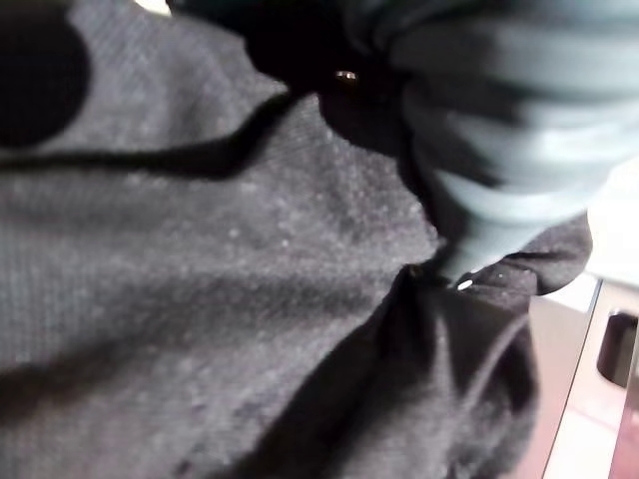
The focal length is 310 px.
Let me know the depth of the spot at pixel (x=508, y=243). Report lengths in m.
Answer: 0.081 m
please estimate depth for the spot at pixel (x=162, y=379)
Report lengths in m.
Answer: 0.080 m
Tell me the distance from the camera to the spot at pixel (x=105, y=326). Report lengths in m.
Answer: 0.080 m
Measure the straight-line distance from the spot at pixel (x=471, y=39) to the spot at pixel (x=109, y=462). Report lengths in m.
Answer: 0.124 m
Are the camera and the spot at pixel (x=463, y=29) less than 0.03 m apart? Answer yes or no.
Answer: no
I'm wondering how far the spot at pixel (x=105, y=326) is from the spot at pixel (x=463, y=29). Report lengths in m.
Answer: 0.106 m
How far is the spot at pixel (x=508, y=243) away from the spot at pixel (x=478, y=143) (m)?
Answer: 0.032 m
